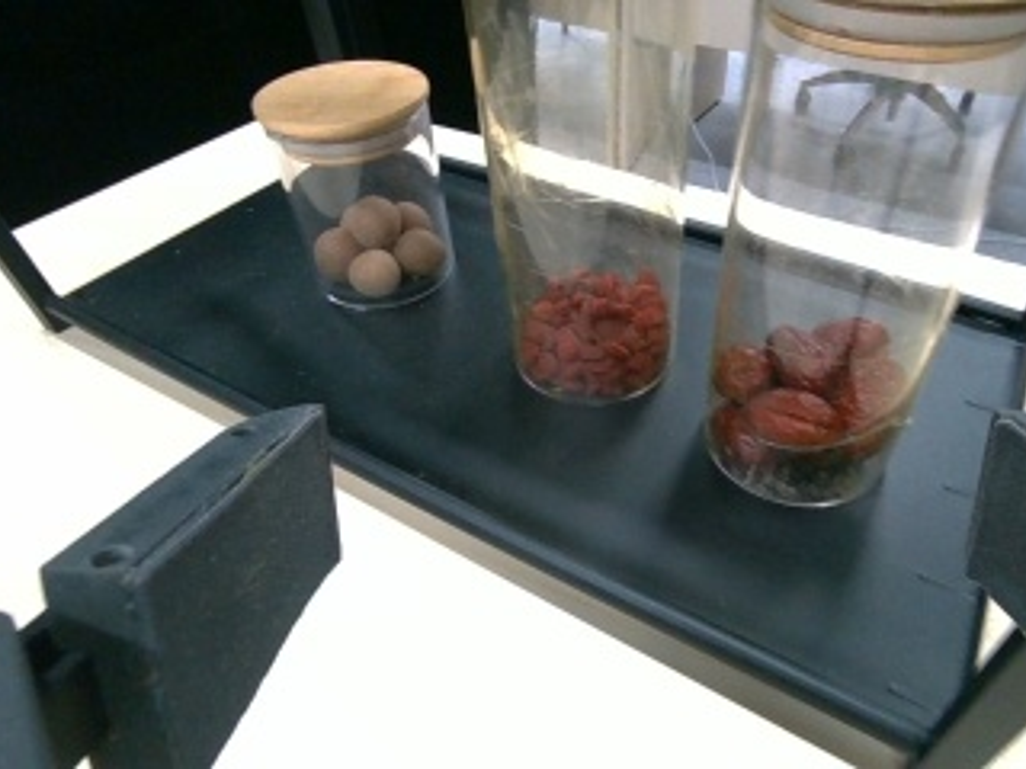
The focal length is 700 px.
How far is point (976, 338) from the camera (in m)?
0.288
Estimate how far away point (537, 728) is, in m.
0.189
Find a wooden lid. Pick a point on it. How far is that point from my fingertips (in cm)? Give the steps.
Where the fingertips would meet: at (641, 425), depth ≈ 11.2 cm
Wooden lid: at (335, 104), depth ≈ 26.5 cm
Forward = object depth − fingertip depth = 26.5 − 11.2 = 15.3 cm
Right of the fingertips ≈ -10.5 cm
Down from the fingertips ≈ -11.4 cm
Total distance = √(forward² + right² + down²) = √(15.3² + (-10.5)² + (-11.4)²) = 21.8 cm
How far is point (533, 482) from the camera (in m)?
0.242
